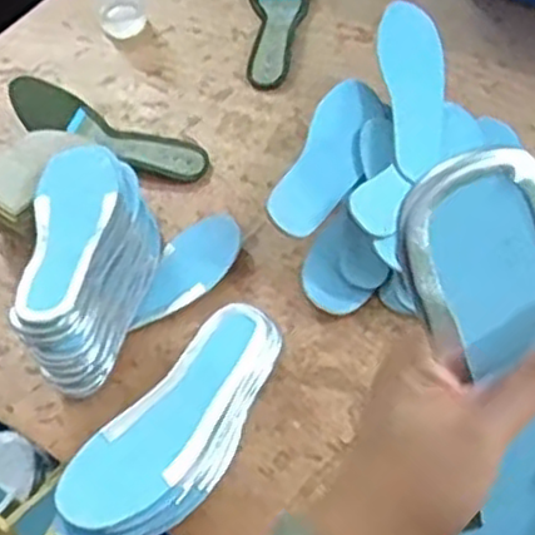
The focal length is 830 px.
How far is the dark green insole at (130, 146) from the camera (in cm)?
103.9
